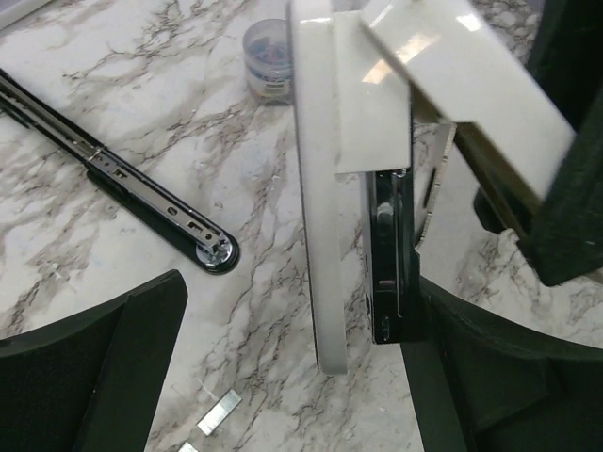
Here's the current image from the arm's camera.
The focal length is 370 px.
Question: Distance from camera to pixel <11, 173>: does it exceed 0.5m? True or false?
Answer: False.

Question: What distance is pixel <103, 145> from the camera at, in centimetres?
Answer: Approximately 30.7cm.

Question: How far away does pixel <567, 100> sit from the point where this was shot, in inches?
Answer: Approximately 4.4in.

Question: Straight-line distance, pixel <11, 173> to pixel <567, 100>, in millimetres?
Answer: Approximately 394mm.

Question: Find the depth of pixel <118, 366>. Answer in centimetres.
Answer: Approximately 9.3cm.

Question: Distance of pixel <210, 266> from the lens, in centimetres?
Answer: Approximately 30.0cm.

